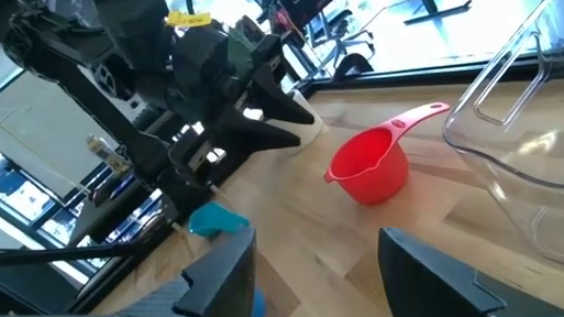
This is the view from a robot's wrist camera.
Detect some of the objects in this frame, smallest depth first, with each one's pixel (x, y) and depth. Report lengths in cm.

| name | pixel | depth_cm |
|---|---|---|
| red measuring cup | [372, 166] | 39.6 |
| office chair | [332, 29] | 350.6 |

